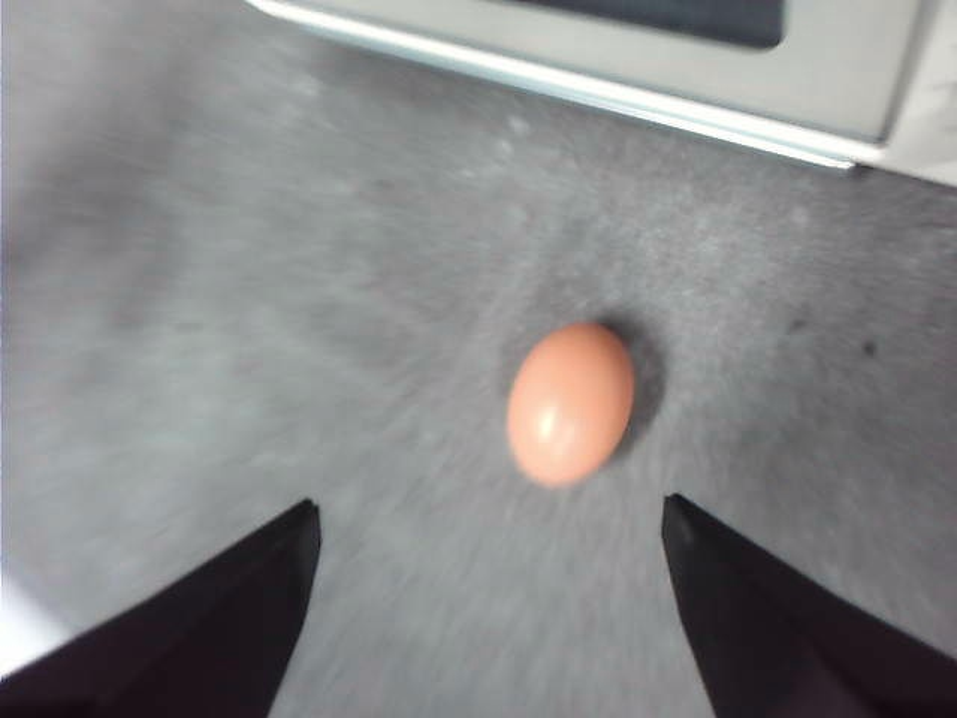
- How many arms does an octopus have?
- An octopus has eight arms.
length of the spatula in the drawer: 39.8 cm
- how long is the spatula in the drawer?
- The spatula is 39.8 cm long.
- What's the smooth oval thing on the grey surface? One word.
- Egg
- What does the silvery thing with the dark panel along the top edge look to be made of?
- Its silvery front looks like metal.
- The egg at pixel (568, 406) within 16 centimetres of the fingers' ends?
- yep
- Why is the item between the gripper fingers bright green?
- It isn't green, it's an orange-brown color.
